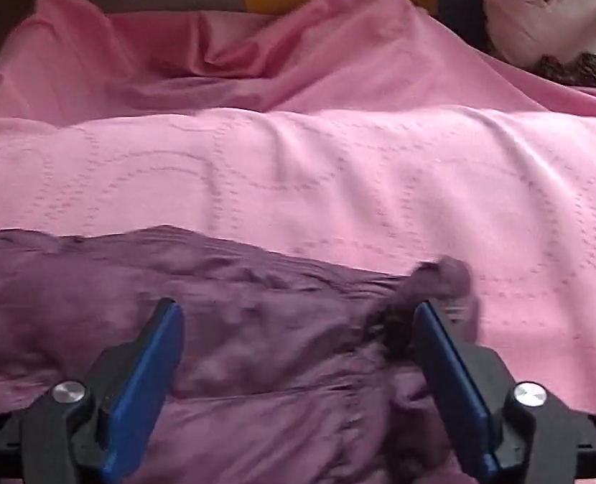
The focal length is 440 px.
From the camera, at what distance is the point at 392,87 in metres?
0.626

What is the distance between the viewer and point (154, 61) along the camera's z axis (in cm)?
79.6

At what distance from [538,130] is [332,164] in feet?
0.594

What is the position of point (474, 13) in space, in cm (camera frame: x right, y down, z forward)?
(34.3, -43.4, 73.4)

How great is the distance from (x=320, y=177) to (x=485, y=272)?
0.132m

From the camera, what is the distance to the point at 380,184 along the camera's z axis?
0.304 meters

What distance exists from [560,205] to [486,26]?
0.623m

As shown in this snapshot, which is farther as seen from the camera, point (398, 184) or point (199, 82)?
point (199, 82)

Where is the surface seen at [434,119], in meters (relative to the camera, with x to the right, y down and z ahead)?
(0.113, -0.099, 0.346)

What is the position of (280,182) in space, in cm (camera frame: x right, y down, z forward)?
(-1.2, -4.2, 31.4)

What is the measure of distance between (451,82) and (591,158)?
365 millimetres

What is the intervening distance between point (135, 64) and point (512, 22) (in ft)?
2.403

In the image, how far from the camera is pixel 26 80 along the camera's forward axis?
613mm

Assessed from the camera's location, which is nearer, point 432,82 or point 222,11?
point 432,82

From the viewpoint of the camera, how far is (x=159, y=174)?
331 mm

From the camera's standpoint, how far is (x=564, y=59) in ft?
2.231

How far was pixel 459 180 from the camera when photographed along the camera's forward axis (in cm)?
29.9

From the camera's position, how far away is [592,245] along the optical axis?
0.836 ft

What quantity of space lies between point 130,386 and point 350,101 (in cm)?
60.9

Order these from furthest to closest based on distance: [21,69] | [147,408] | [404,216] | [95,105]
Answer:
[95,105] → [21,69] → [404,216] → [147,408]

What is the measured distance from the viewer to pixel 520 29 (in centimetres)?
66.8

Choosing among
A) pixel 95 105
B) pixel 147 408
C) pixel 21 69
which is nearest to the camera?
pixel 147 408

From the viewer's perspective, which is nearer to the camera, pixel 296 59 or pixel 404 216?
pixel 404 216
